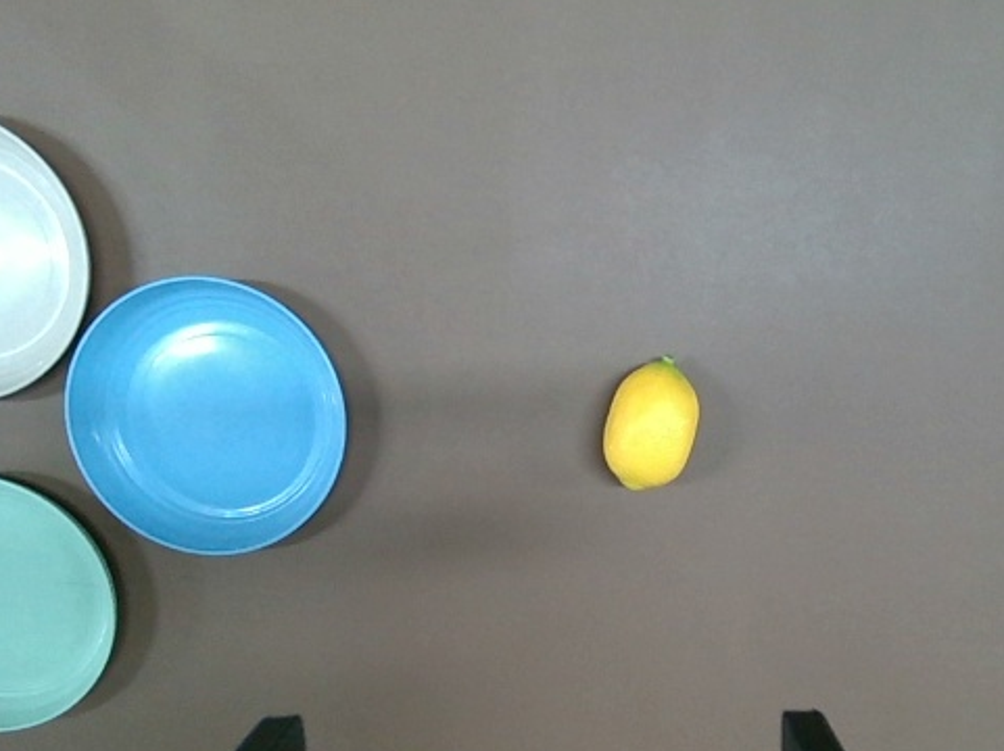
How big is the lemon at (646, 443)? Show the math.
Actual size ≈ 9.1 cm
Edges: (635, 491), (668, 358)
Apparent size = √((668 - 635)² + (491 - 358)²) = 137 px
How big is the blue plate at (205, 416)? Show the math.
Actual size ≈ 19.8 cm
Edges: (65, 417), (345, 417)
Apparent size = 345 - 65 = 280 px
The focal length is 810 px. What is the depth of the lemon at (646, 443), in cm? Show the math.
Distance = focal length · actual size / apparent size = 810 · 9.1 / 137 = 53.8 cm
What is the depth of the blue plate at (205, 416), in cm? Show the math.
Distance = focal length · actual size / apparent size = 810 · 19.8 / 280 = 57.3 cm
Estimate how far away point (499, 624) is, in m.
0.62
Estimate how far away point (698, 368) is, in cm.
58.2
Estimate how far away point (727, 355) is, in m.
0.58
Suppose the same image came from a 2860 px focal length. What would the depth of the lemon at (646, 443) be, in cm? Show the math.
Distance = focal length · actual size / apparent size = 2860 · 9.1 / 137 = 190.0 cm
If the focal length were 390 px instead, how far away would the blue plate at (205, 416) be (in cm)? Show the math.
Distance = focal length · actual size / apparent size = 390 · 19.8 / 280 = 27.6 cm
